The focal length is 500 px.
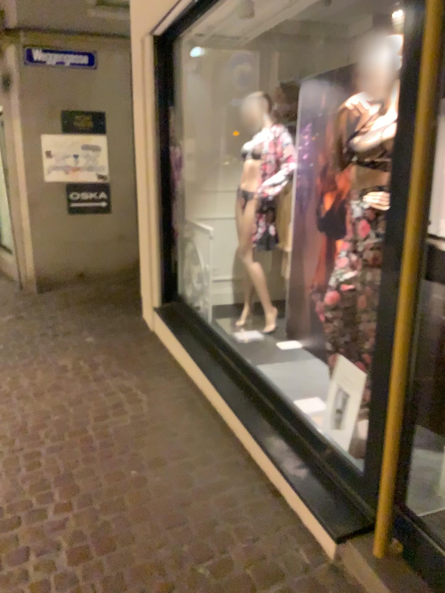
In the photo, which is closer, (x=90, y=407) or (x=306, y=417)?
(x=306, y=417)

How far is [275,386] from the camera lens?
9.20ft

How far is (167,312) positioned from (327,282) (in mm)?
2257

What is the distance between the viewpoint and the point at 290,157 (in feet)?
11.4

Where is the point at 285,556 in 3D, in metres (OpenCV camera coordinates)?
(0.23, 0.96, 1.80)

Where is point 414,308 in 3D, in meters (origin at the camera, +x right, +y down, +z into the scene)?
(0.55, 0.05, 1.41)

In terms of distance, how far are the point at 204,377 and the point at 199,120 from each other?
215 cm

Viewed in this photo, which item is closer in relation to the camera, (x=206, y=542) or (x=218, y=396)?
(x=206, y=542)

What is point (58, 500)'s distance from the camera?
2.19 meters

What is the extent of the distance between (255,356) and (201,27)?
8.24ft

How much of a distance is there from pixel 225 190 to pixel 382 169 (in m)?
2.39

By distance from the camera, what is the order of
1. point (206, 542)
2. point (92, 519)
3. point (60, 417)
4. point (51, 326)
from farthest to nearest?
point (51, 326) → point (60, 417) → point (92, 519) → point (206, 542)

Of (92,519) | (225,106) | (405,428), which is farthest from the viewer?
(225,106)

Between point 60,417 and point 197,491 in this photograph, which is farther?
point 60,417

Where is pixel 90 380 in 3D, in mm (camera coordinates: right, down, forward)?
(-926, 635, 3521)

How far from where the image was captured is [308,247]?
3.44m

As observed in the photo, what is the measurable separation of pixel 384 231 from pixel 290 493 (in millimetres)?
1153

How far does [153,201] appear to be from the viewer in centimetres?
443

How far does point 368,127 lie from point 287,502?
1.65m

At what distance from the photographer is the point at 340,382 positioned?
237 cm

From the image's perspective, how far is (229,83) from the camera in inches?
161

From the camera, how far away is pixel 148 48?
401 cm

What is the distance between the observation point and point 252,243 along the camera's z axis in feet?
12.5
